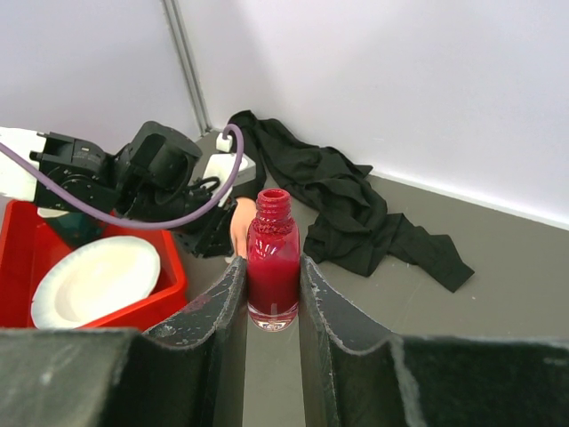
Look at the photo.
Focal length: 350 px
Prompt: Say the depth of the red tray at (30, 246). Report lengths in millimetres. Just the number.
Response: 720

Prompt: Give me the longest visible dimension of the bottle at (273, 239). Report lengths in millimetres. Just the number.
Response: 54

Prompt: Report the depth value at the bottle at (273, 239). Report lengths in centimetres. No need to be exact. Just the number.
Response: 12

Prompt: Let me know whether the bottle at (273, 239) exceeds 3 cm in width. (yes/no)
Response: No.

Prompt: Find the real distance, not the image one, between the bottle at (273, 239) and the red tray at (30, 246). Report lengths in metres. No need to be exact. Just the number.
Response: 0.80

